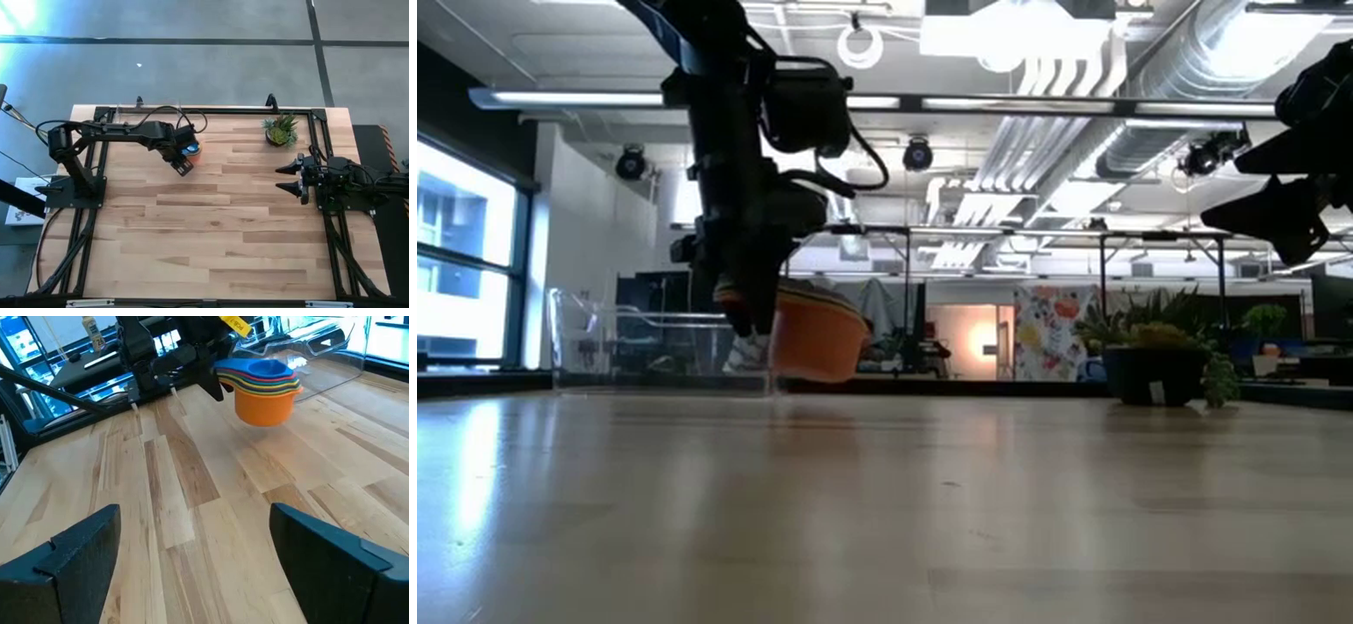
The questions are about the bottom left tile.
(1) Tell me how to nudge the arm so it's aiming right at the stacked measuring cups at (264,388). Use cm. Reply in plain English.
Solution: The gripper is lined up with the stacked measuring cups at (264,388) once it moves 10.6 cm to the right and 2.2 cm up.
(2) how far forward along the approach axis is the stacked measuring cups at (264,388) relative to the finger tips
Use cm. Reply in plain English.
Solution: Along the gripper's pointing direction, the stacked measuring cups at (264,388) lies ahead of the fingertips by 27.7 cm.
